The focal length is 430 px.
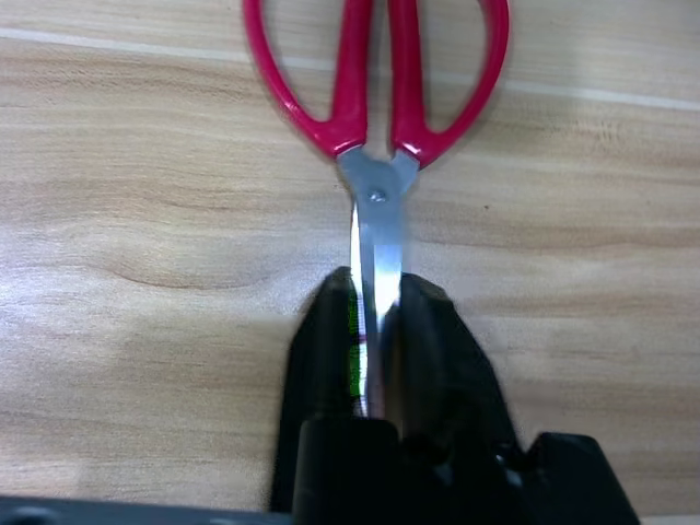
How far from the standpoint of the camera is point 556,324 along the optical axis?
0.12 meters

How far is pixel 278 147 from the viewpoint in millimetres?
127

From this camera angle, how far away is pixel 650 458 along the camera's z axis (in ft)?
0.39

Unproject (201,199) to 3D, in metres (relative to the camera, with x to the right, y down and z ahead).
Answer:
(-0.040, -0.019, 0.120)

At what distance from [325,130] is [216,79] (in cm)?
3.7

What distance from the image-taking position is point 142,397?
0.354 feet

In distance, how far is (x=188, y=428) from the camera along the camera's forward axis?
106mm

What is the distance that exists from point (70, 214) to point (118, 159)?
2.0cm

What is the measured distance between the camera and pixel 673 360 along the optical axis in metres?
0.12

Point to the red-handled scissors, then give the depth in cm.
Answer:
(409,90), 13.2 cm

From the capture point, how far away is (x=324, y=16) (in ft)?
0.46

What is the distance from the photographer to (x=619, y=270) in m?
0.13

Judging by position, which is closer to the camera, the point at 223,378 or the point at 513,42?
the point at 223,378

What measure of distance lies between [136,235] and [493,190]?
0.343 feet

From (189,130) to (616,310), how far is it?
0.443 feet

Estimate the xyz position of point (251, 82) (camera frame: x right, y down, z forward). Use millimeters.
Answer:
(-29, -56, 130)
